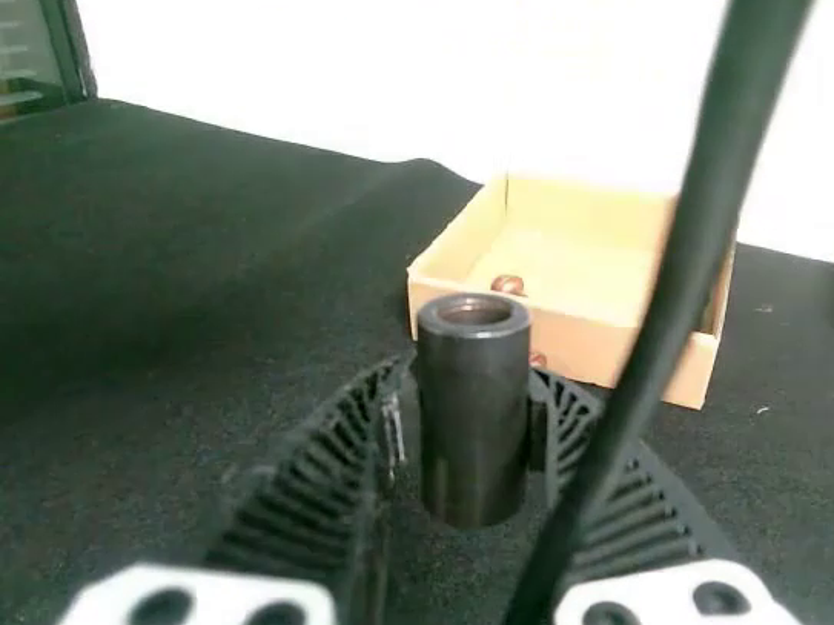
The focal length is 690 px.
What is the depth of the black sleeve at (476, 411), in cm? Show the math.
Real size ≈ 1.8 cm
Edge pixels: (420, 410), (529, 412)
Apparent size = √((529 - 420)² + (412 - 410)²) = 109 px
Depth = focal length · real size / apparent size = 690 · 1.8 / 109 = 11.4 cm
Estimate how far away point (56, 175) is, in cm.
51.2
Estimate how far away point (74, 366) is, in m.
0.34
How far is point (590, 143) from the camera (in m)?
0.47
